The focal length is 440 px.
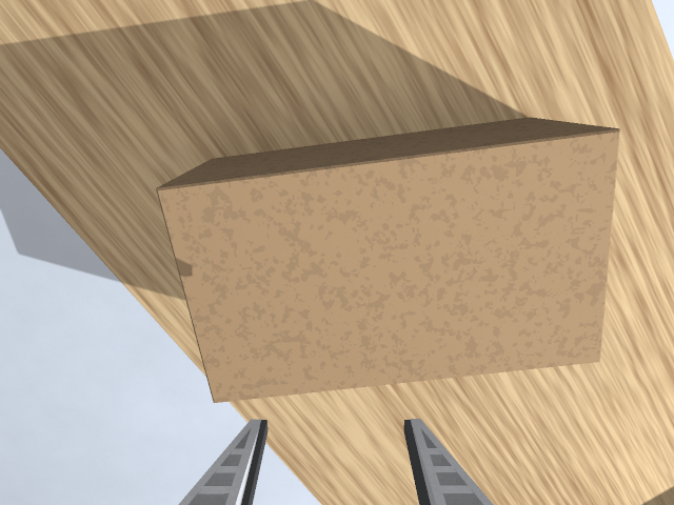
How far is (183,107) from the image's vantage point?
21.2 centimetres

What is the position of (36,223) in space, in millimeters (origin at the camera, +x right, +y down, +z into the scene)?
(-157, -15, 232)

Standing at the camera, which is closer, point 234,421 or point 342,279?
point 342,279

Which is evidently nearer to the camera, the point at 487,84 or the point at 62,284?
the point at 487,84

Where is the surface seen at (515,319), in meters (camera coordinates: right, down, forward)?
(0.067, 0.025, 0.168)

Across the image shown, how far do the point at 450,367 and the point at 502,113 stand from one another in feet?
0.41

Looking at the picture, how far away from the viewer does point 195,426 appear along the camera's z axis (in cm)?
27.7

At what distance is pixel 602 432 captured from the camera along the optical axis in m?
0.28

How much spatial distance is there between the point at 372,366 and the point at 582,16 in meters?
0.18

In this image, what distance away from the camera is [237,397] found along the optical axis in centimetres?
18.0

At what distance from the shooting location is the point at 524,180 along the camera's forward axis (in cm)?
15.0

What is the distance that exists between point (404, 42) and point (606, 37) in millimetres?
91

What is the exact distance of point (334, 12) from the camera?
0.20 metres

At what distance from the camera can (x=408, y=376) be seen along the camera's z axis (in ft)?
0.58

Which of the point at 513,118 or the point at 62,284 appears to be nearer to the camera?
the point at 513,118

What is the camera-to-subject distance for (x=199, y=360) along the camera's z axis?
10.23 inches

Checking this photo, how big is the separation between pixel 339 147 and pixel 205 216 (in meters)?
0.07
